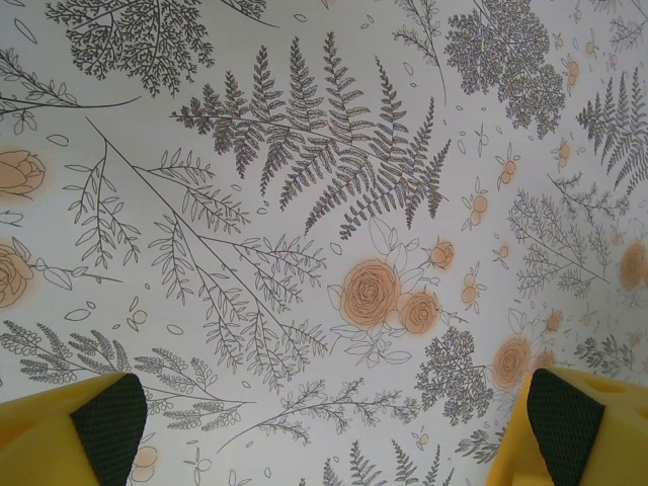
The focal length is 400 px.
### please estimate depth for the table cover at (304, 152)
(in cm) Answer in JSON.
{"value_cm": 20.0}

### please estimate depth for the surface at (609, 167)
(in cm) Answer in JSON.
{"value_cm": 32.4}

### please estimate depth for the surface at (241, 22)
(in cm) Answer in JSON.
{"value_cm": 17.8}

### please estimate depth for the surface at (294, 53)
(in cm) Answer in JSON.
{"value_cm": 19.1}

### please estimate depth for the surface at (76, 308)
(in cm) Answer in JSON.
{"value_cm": 16.2}

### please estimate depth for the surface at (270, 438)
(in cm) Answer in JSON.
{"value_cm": 21.2}

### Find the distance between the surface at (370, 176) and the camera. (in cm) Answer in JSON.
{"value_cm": 21.9}

